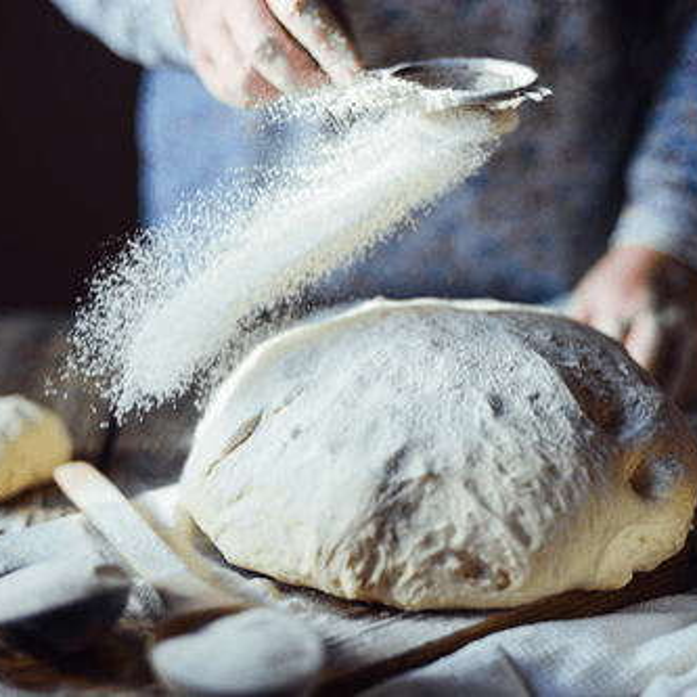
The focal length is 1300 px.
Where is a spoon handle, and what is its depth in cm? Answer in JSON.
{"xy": [141, 543], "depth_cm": 63.8}
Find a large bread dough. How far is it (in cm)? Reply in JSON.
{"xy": [442, 459], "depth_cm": 60.4}
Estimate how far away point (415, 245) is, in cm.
96.8
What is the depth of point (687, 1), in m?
0.946
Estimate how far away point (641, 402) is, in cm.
65.4
